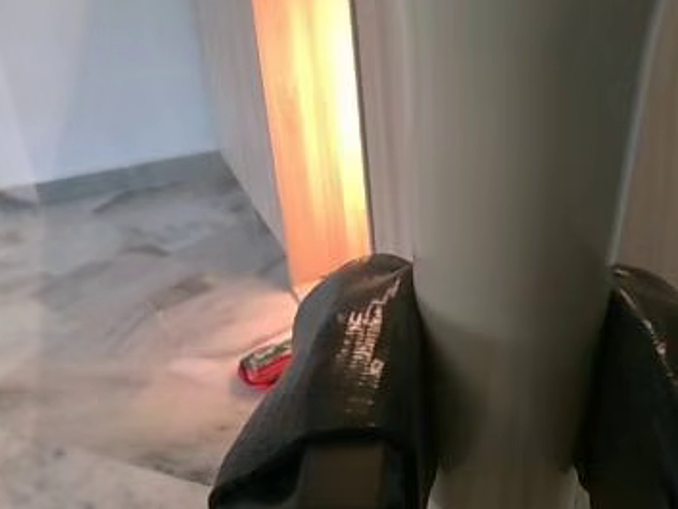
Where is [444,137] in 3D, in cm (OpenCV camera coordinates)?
(0.9, -1.0, 6.7)

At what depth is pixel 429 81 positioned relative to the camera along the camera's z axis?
0.216 feet

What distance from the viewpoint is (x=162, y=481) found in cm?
131.6

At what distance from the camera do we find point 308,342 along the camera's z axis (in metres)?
0.079

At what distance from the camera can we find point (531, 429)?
83mm

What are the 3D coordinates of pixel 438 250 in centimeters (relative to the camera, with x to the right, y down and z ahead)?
(1.0, 0.0, 7.4)

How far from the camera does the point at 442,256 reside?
74 mm

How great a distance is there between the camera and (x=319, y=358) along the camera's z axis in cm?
7.4

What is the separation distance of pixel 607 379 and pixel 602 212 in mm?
19

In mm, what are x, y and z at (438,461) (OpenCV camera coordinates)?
(12, 24, 89)

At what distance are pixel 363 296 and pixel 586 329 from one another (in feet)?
0.076

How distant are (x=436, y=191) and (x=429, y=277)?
0.40 inches

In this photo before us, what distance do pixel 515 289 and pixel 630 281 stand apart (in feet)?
0.052

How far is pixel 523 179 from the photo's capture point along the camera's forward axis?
0.218 ft

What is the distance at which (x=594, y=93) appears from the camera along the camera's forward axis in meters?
0.063

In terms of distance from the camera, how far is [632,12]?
0.196 feet
